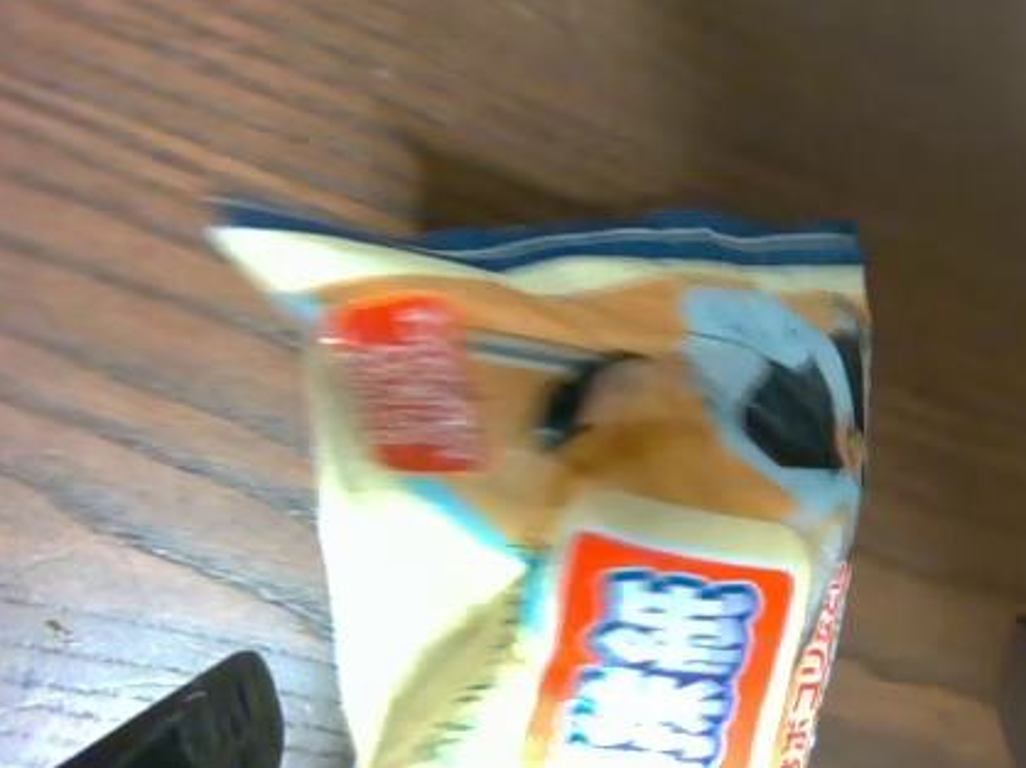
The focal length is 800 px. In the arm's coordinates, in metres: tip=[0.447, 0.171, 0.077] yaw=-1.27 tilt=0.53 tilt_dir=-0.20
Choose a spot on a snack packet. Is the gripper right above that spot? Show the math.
Snack packet: at (605, 690)
Going straight down, the gripper lands at: (574, 657)
Offset right in the picture ≈ 0.004 m
Offset up in the picture ≈ -0.004 m
Picture right, in the arm's axes = (cos(yaw), sin(yaw)) = (cos(-1.27), sin(-1.27)) = (0.296, -0.955)
Picture up, in the arm's axes = (-sin(yaw), cos(yaw)) = (0.955, 0.296)
Move = offset right × picture right + offset up × picture up = 0.004 × (0.296, -0.955) + (-0.004) × (0.955, 0.296) = (-0.003, -0.005) m
New position = tip + move = (0.447, 0.171) + (-0.003, -0.005) = (0.444, 0.166) m
Distance to move = √((-0.003)² + (-0.005)²) = 0.006 m
Lined up (within 0.02 m)? 0.006 < 0.02, so yes
